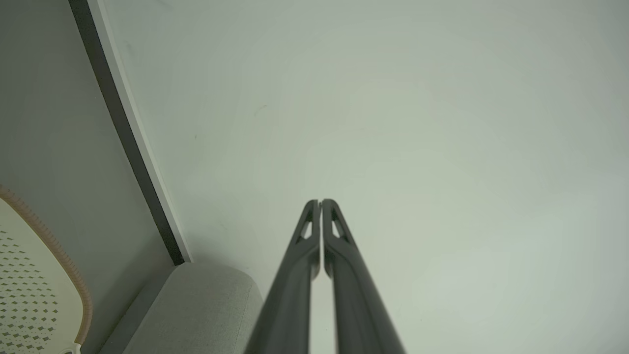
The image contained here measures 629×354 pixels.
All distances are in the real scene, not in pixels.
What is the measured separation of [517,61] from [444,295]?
0.816m

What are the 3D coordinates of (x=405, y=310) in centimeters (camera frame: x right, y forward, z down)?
(37.3, 97.4, 50.9)

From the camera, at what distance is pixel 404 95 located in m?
0.549

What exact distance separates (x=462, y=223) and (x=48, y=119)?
3.417ft

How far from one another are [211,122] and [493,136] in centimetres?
70.8

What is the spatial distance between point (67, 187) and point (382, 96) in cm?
69.9

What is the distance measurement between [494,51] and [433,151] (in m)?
0.246

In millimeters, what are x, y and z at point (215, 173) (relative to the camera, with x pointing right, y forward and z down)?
(-272, 658, -38)

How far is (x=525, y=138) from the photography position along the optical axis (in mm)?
592

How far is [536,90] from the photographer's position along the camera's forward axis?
0.532 m

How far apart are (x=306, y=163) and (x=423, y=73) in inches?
13.50

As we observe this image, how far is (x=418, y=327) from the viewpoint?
3.404ft

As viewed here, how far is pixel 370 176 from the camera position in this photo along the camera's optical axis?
0.659 meters

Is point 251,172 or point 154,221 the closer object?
point 251,172

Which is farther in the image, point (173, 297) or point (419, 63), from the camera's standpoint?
point (173, 297)

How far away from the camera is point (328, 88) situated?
54.1 centimetres

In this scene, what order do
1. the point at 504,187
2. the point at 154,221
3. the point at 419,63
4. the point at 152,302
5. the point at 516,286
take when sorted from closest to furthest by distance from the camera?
the point at 419,63
the point at 152,302
the point at 504,187
the point at 154,221
the point at 516,286

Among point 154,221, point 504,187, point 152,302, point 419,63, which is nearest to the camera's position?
point 419,63

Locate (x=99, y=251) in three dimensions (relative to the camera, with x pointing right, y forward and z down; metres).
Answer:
(-0.507, 0.543, 0.152)

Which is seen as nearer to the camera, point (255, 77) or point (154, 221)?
point (255, 77)

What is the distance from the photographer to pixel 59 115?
446 millimetres

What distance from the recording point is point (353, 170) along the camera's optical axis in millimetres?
651

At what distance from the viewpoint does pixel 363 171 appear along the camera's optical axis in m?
0.652
